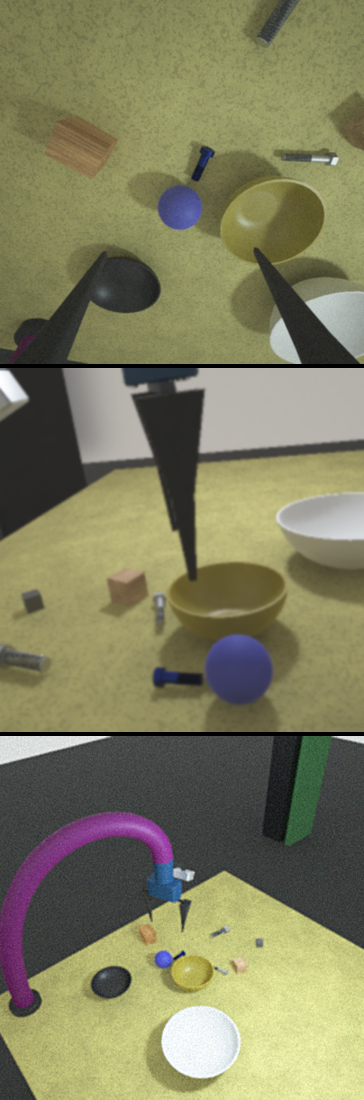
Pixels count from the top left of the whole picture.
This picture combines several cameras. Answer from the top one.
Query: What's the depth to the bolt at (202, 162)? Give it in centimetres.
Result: 24.8
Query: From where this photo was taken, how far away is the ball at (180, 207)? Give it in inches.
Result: 9.1
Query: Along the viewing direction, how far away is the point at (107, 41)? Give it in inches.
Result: 8.2
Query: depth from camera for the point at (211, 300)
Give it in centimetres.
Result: 37.7
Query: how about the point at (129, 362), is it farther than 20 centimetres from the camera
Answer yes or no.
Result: yes
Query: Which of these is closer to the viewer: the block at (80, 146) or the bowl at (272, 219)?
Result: block
